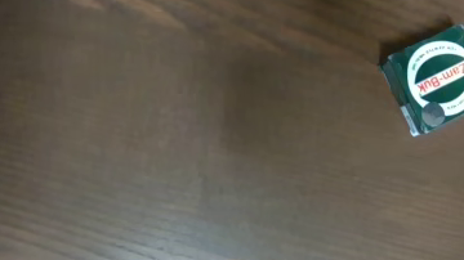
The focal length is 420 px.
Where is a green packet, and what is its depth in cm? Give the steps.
Pixel: (433, 72)
Edges: (419, 42), (456, 118)
Apparent span = sqrt((456 - 419)**2 + (118 - 42)**2) = 85 px
Actual span ~ 6.1 cm
Depth = focal length * actual span / apparent span = 420 * 6.1 / 85 = 30.1 cm
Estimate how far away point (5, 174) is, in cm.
29.1
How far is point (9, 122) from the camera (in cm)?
29.4
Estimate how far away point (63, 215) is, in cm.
29.4
